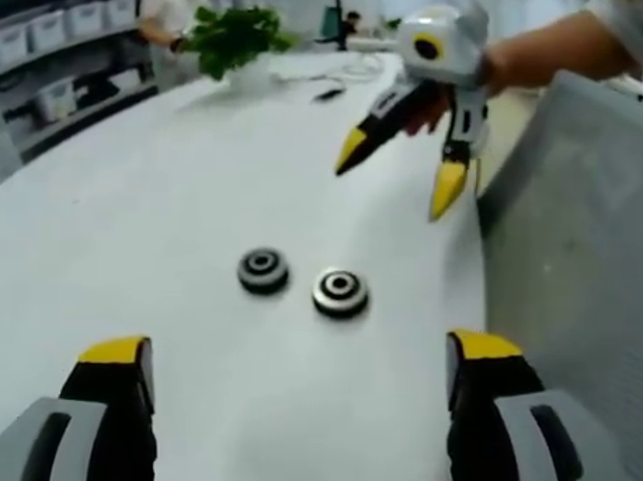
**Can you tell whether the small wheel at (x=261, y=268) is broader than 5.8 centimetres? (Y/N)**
N.

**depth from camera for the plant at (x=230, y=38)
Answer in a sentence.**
It's 75.0 centimetres away.

